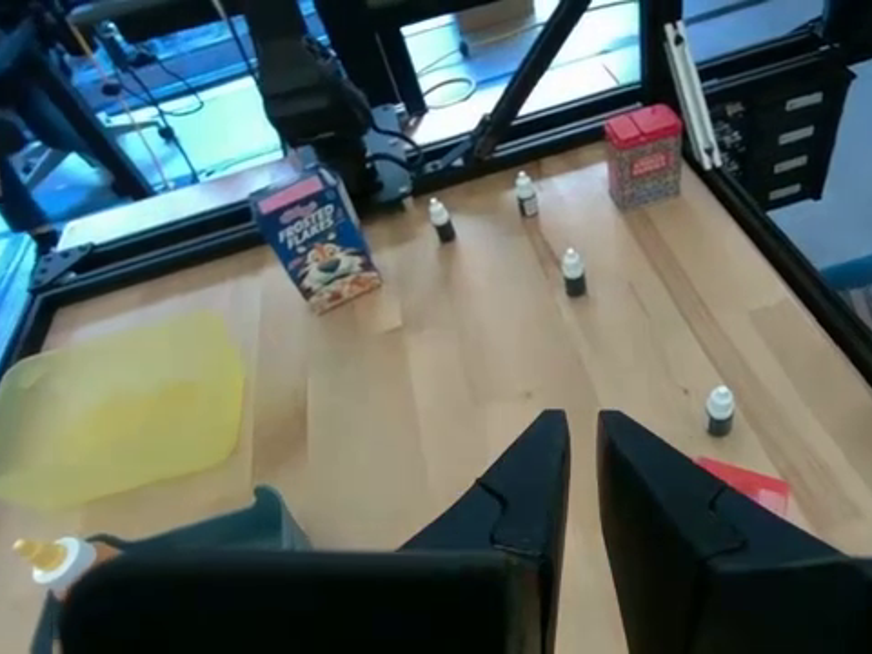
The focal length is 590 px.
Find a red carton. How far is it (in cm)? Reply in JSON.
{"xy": [645, 129], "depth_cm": 54.3}
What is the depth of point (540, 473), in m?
0.08
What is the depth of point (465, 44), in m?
2.58
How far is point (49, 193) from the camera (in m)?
2.51
